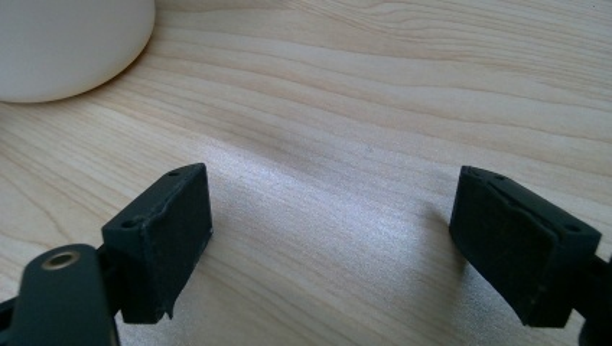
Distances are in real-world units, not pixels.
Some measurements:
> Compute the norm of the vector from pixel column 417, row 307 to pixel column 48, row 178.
Straight line: 13.3 centimetres.
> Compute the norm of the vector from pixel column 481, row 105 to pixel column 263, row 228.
Straight line: 10.1 centimetres.
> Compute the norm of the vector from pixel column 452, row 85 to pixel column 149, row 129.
Straight line: 12.6 centimetres.
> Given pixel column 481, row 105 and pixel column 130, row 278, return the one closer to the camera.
Pixel column 130, row 278 is nearer.
